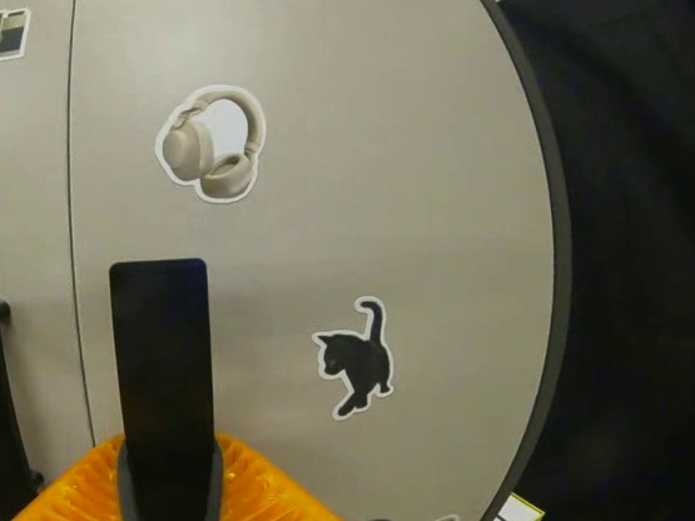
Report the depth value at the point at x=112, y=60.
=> 13.5cm
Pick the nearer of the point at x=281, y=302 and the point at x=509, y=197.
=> The point at x=281, y=302
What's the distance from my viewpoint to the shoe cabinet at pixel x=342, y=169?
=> 17.6cm
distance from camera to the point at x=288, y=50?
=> 16.8cm
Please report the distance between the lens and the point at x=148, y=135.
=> 14.3cm
